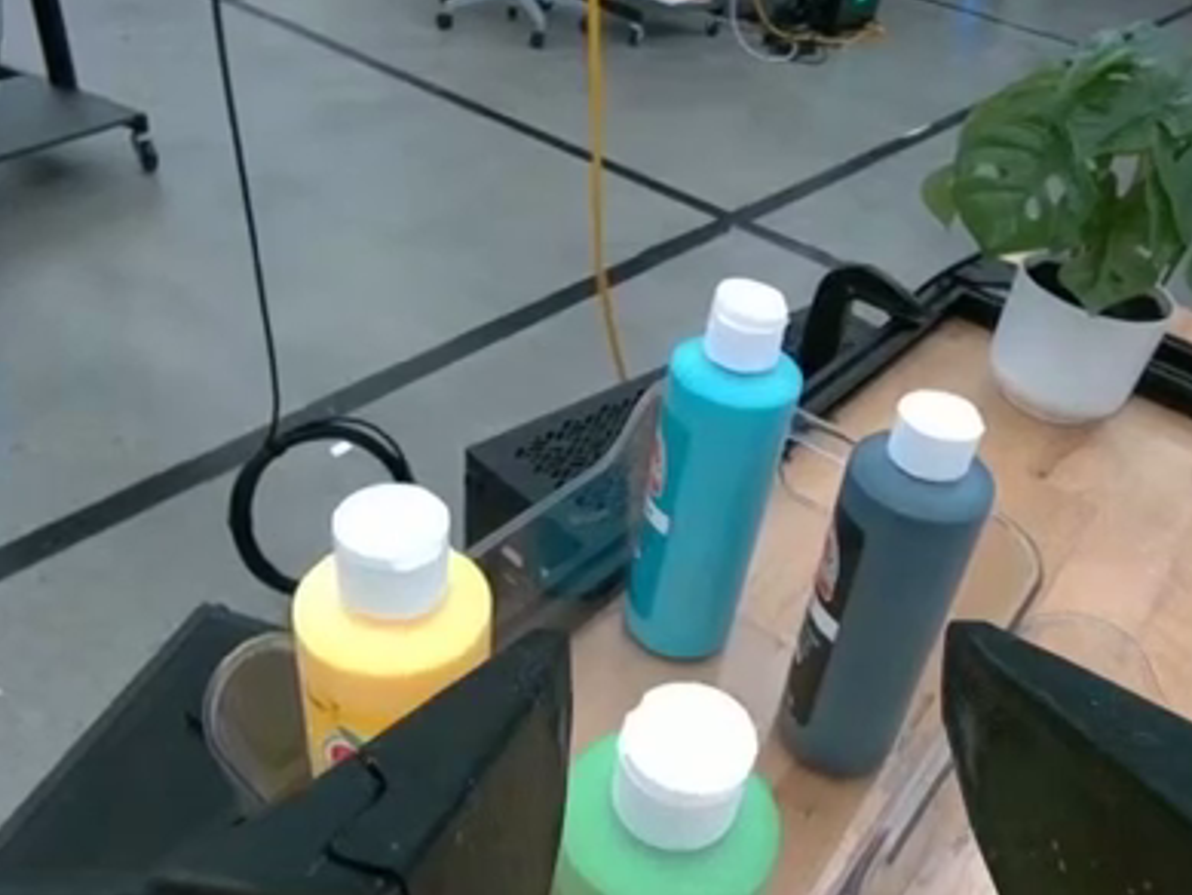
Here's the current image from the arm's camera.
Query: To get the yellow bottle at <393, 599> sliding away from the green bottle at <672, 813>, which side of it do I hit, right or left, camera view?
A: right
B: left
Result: A
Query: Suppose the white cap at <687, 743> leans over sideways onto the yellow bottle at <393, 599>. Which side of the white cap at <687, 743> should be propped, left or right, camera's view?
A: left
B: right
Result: A
